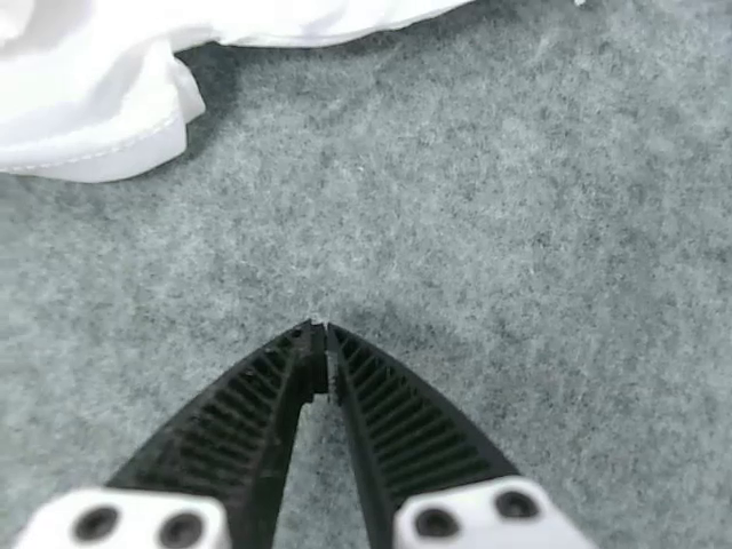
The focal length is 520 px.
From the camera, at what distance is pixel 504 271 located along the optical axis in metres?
0.147

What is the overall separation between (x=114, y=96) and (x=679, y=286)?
0.163 metres

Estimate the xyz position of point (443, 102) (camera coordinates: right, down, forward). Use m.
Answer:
(0.024, -0.047, 0.148)

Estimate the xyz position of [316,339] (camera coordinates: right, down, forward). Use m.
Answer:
(-0.010, 0.017, 0.122)

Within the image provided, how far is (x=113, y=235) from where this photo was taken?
0.444 feet

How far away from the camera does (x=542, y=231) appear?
5.89 inches

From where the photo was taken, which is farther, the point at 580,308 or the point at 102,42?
the point at 580,308

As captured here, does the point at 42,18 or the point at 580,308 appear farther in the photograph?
the point at 580,308

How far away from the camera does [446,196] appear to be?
14.7cm

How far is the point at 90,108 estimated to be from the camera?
12.4 centimetres

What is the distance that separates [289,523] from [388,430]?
0.197 feet

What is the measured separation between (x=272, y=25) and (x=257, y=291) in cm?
6.9

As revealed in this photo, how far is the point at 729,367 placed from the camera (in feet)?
0.507

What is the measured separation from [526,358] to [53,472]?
0.127 m

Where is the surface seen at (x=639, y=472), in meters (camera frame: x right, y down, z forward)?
(0.080, 0.058, 0.148)

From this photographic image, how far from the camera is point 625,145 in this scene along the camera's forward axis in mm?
155

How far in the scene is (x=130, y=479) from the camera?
0.079 meters

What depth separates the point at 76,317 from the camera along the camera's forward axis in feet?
0.435

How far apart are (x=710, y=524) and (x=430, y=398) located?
4.53 inches

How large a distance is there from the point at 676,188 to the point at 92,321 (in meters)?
0.169

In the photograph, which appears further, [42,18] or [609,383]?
[609,383]
